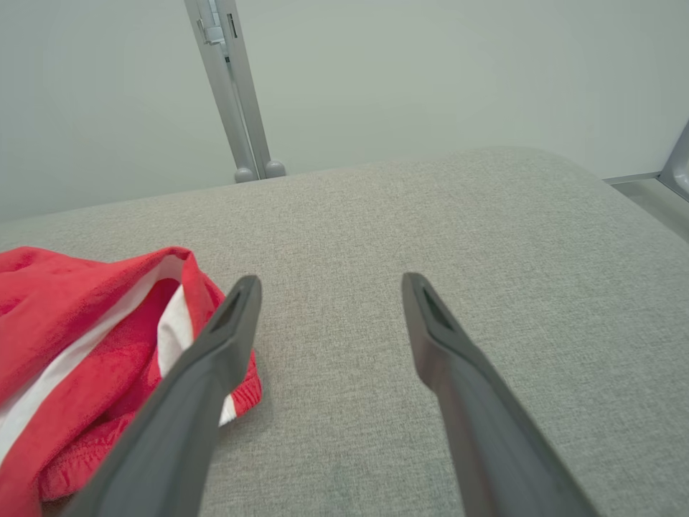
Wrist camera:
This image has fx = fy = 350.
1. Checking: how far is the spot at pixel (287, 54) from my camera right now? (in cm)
57 centimeters
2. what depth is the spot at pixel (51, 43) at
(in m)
0.49 meters
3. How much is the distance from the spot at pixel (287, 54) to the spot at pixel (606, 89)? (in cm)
58 centimeters
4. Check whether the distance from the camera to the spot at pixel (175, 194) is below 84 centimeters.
Yes
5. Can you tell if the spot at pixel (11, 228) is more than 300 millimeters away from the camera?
Yes
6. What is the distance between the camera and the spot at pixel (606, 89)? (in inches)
26 inches
